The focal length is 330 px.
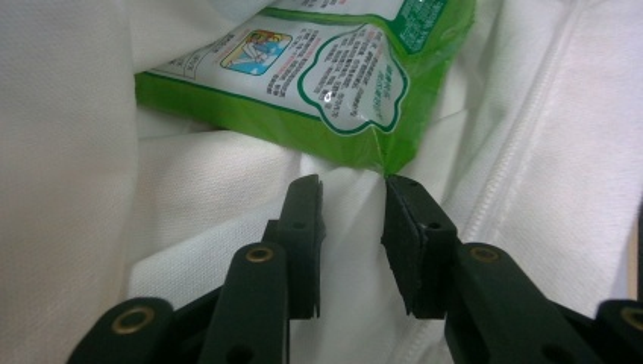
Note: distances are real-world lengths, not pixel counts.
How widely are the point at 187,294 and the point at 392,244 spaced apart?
0.06 meters

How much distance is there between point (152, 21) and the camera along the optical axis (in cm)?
11.9

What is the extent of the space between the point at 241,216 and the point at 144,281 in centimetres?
3.1

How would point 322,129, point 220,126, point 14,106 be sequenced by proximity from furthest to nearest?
point 220,126
point 322,129
point 14,106

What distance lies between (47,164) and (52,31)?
0.106ft

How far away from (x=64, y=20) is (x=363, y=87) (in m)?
0.09

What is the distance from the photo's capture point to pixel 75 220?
92mm

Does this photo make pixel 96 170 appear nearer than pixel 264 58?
Yes

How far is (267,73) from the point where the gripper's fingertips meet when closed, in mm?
58

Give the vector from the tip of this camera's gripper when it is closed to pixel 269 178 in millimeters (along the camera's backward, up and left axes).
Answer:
(-4, 9, 28)

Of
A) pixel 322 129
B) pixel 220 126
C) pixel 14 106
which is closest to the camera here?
pixel 14 106

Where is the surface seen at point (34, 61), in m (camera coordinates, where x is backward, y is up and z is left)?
(-0.074, 0.028, 0.065)

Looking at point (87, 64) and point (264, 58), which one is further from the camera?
point (264, 58)

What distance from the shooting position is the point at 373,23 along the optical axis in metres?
0.13

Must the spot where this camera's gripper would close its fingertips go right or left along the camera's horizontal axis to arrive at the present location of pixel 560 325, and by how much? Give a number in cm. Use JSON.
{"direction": "right", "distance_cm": 2.9}

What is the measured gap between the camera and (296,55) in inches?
4.99

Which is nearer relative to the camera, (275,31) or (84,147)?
(84,147)

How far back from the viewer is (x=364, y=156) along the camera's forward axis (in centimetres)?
10.4

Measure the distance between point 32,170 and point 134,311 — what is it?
0.170 feet

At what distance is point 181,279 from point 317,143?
0.06m

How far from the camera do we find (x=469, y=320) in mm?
63

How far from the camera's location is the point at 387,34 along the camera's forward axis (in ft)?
0.41

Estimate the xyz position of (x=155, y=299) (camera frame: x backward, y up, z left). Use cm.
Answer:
(-6.0, -2.2, 3.1)

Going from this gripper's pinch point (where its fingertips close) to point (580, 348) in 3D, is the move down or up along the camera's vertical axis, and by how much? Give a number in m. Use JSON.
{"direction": "down", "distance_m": 0.018}

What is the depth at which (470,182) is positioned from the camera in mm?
156

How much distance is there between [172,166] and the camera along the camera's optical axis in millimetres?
125

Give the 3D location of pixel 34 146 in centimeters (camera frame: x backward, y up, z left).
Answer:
(-8.0, 0.9, 7.1)
